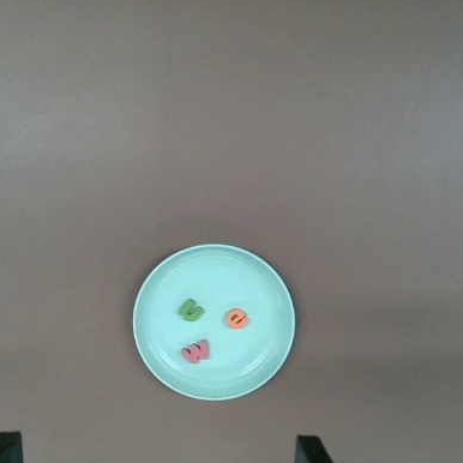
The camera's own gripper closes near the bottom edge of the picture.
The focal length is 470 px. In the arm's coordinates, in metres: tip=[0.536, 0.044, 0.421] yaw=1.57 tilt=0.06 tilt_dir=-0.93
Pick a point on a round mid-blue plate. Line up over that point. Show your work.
Round mid-blue plate: at (221, 277)
Going straight down, the gripper lands at: (198, 273)
Gap right in the image ~ 0.028 m
Gap up in the image ~ -0.005 m
Image right, in the arm's axes = (cos(yaw), sin(yaw)) = (cos(1.57), sin(1.57)) = (0.001, 1.000)
Image up, in the arm's axes = (-sin(yaw), cos(yaw)) = (-1.000, 0.001)
Move = gap right * image right + gap up * image up = 0.028 * (0.001, 1.000) + (-0.005) * (-1.000, 0.001) = (0.005, 0.028) m
New position = tip + move = (0.536, 0.044) + (0.005, 0.028) = (0.541, 0.072) m
Length of the move = sqrt(0.005**2 + 0.028**2) = 0.028 m
Lined up before moving (within 0.02 m)? 0.028 >= 0.02, so no
